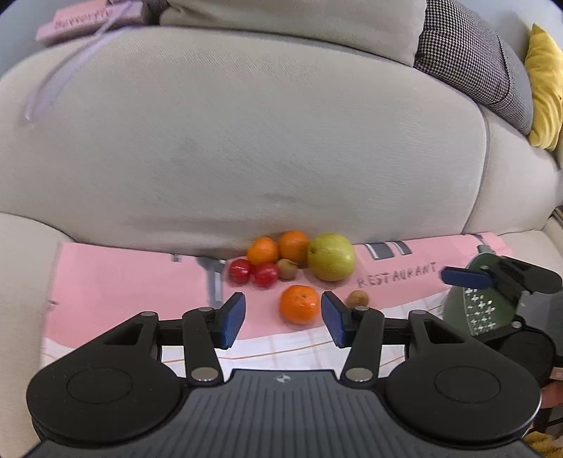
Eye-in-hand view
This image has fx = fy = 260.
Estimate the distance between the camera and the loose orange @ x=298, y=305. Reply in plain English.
Depth: 10.7 inches.
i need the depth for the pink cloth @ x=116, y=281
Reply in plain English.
I'd say 10.3 inches.
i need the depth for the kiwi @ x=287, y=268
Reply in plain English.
It's about 12.9 inches away.
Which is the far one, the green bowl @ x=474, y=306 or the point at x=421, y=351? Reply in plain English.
That's the green bowl @ x=474, y=306.
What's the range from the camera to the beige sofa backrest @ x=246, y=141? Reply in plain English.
Roughly 11.4 inches.
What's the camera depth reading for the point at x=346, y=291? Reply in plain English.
Roughly 13.2 inches from the viewpoint.
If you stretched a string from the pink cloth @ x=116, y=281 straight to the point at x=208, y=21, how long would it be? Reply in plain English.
13.4 inches
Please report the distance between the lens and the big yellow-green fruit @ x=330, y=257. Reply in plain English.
Approximately 12.4 inches.
